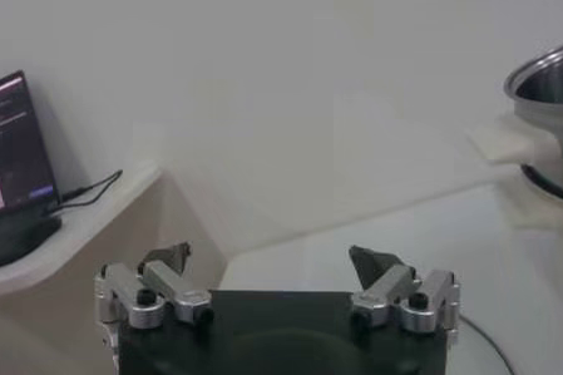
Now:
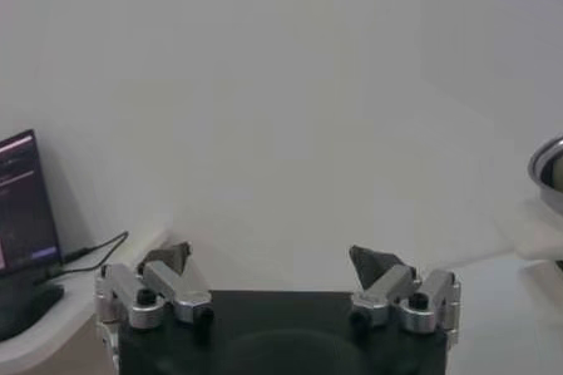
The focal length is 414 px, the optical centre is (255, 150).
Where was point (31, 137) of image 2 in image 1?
[21, 78]
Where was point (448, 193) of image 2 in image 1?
[433, 126]
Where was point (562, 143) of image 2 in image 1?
[540, 63]
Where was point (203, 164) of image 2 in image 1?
[194, 102]
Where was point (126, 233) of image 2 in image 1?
[119, 172]
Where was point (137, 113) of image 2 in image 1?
[126, 52]
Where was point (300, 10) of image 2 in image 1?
out of view
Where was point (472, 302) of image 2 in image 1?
[451, 227]
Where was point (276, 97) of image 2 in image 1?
[265, 32]
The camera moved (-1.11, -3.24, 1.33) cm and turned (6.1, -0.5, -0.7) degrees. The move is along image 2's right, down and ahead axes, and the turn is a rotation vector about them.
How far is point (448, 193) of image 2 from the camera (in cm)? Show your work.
In image 1: (433, 126)
Lens distortion: small
With the camera's turn undone = (433, 126) rotated by (-6.1, 0.5, 0.7) degrees = (437, 172)
Parallax in y = 172 - 193 = -21 px
Pixels from centre = 172 - 150 = 22 px
Depth = (focal length * move down - pixels from centre * move ahead) / parallax = (414 * (-3.24) - 22 * 1.33) / (-21) = (-1341.36 - 29.26) / (-21) = -1370.62 / (-21) = 65.3 cm
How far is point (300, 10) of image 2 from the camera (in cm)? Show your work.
In image 1: out of view, so can't triangulate
Depth by eye: about 64.4 cm
